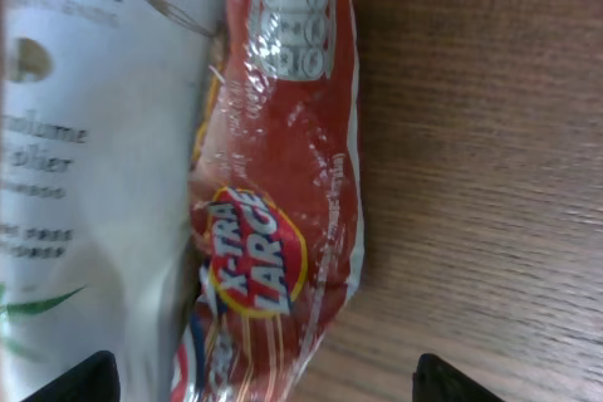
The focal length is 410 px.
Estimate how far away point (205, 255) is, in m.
0.095
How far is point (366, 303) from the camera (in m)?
0.119
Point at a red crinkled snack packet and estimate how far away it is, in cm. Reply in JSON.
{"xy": [274, 184], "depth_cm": 8.1}
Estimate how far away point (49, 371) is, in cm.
8.7
